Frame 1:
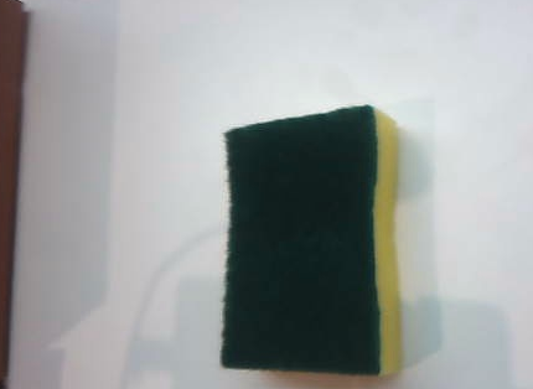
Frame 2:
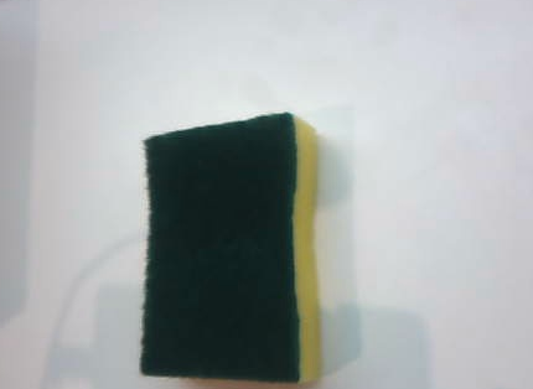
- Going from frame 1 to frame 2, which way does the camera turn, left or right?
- right
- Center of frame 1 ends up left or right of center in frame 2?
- left
